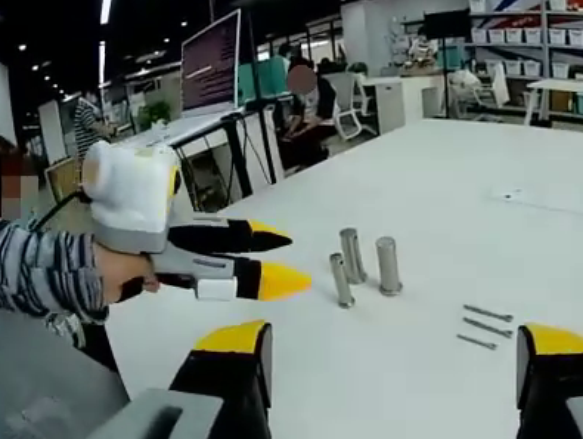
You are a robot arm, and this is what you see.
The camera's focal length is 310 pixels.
The depth at the point at [347, 163] is 76 centimetres.
The straight-line distance between the point at [368, 312] and the point at [347, 163] is 51 centimetres.
Of the point at [171, 55] and the point at [368, 312], the more remote from the camera is the point at [171, 55].
In this image, the depth of the point at [154, 206] is roughly 20 centimetres.
The range from the camera to the point at [188, 195] is 201 centimetres.
The picture puts the point at [205, 269] at a depth of 23 centimetres.
